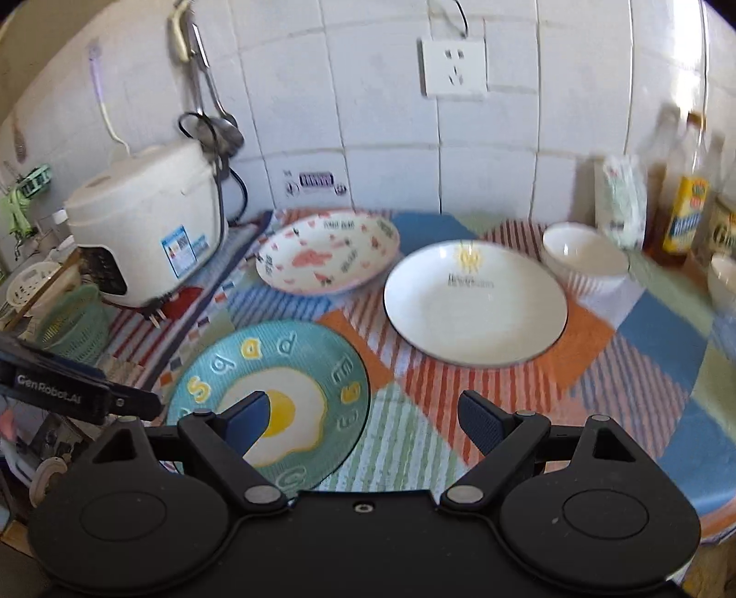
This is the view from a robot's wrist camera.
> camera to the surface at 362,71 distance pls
0.404 m.
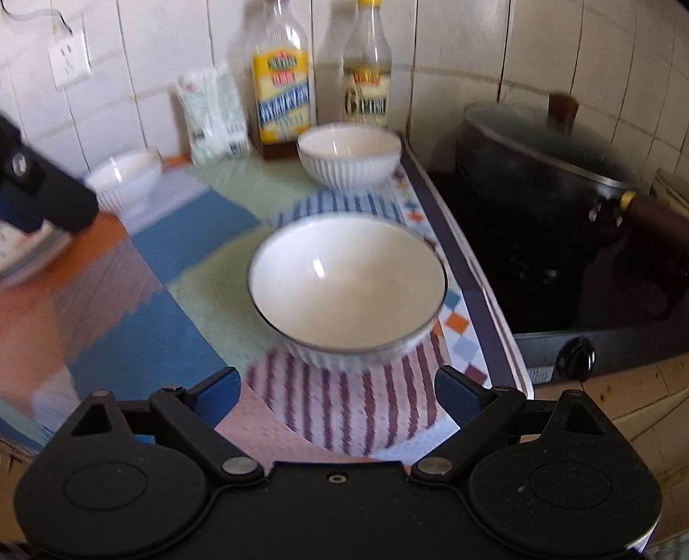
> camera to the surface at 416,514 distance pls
0.044 m.
